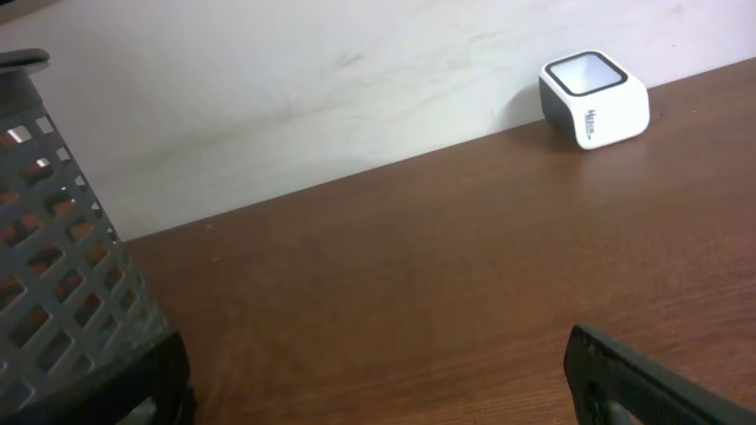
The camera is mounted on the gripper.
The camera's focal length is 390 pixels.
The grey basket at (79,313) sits 270 mm from the gripper's fingertips.
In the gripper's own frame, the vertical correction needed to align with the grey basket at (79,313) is 106 mm down.
